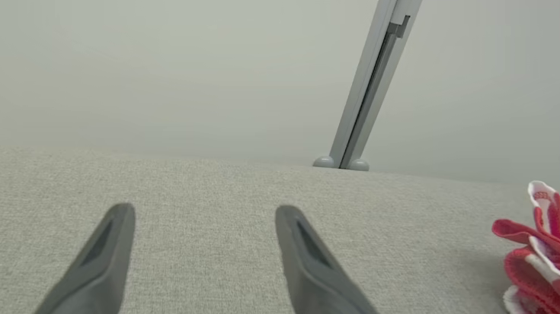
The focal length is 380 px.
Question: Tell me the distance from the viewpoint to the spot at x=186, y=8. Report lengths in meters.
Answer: 0.576 m

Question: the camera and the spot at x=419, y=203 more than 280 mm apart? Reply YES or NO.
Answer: YES

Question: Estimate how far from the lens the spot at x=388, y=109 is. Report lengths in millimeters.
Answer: 724 mm

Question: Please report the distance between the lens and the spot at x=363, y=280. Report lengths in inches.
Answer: 10.3 in

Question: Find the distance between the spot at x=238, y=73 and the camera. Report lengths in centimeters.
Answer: 63.7 cm

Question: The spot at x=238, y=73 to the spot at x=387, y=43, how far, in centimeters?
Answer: 25.3 cm

